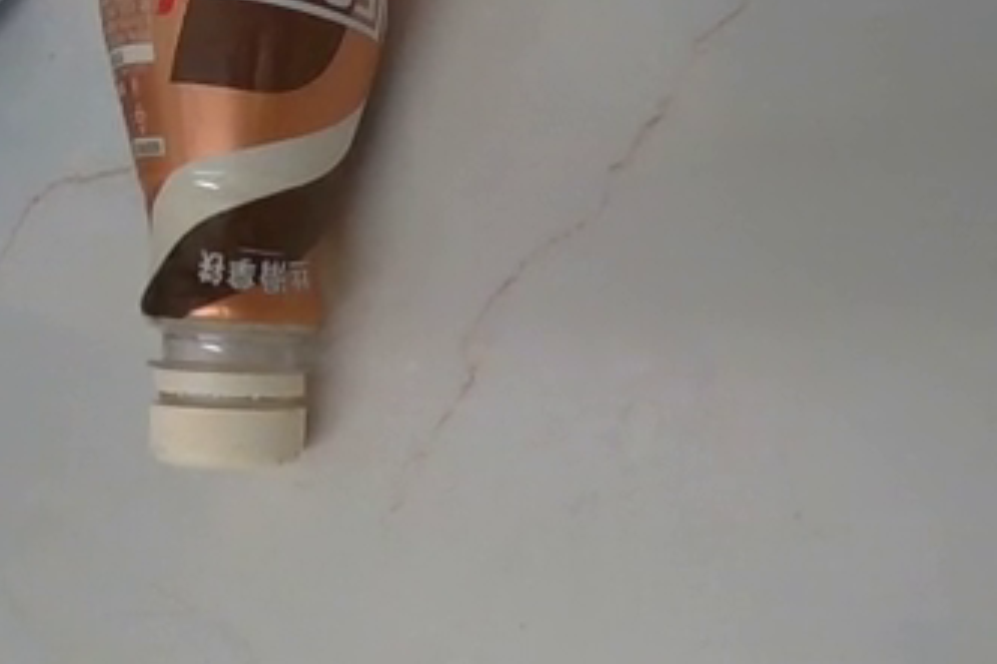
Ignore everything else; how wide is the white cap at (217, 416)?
2.0 cm
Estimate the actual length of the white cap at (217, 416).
3.1 cm
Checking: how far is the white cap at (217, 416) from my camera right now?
23.7 cm
